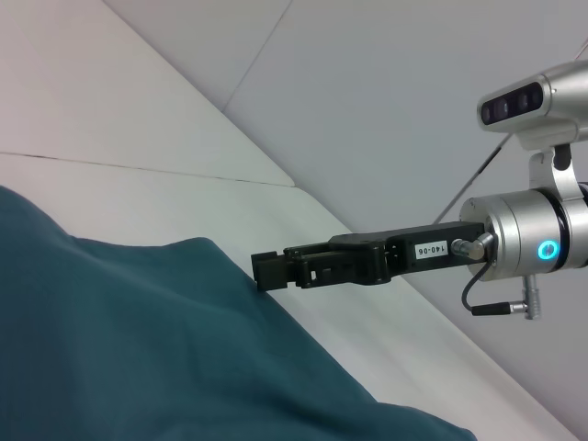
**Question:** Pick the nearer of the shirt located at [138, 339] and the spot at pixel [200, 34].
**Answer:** shirt located at [138, 339]

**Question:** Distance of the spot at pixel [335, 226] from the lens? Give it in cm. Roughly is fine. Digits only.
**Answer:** 78

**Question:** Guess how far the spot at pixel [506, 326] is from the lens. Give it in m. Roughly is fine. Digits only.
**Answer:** 0.74

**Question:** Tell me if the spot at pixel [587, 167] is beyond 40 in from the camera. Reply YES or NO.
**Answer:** NO

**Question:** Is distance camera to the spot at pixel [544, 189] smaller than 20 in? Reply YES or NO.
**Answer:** YES

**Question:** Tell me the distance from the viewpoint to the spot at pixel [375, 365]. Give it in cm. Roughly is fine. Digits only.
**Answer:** 50

